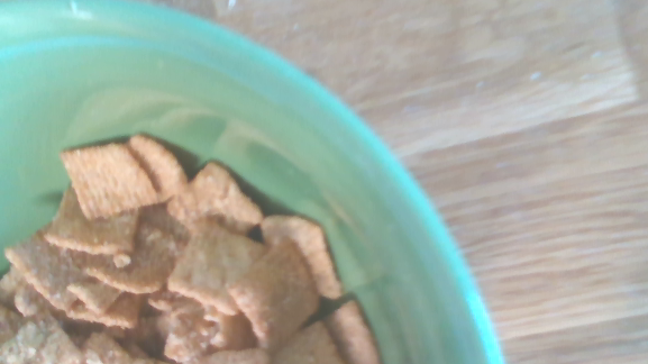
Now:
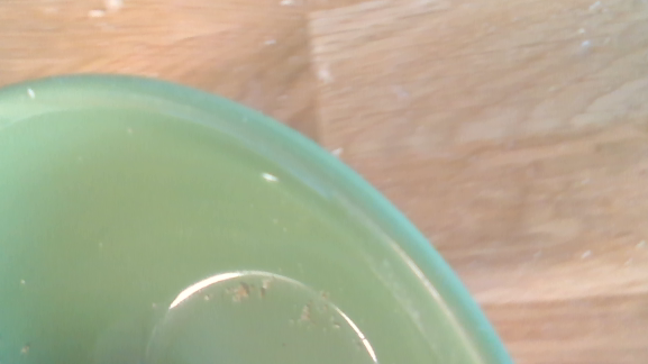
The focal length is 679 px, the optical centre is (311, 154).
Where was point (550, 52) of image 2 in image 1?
out of view
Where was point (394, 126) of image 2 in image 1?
out of view
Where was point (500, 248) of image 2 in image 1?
[436, 85]
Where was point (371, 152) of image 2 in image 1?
out of view
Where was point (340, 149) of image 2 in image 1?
out of view
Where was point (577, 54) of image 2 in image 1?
out of view
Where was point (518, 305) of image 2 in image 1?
[464, 146]
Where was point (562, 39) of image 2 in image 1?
out of view
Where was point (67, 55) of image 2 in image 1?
out of view
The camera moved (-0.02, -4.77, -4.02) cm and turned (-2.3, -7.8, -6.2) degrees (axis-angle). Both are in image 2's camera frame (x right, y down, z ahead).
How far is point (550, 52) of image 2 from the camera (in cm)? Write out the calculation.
In image 1: out of view, so can't triangulate
Depth by eye ~ 20.6 cm
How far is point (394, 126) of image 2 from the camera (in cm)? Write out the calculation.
In image 1: out of view, so can't triangulate
Depth by eye ~ 21.7 cm
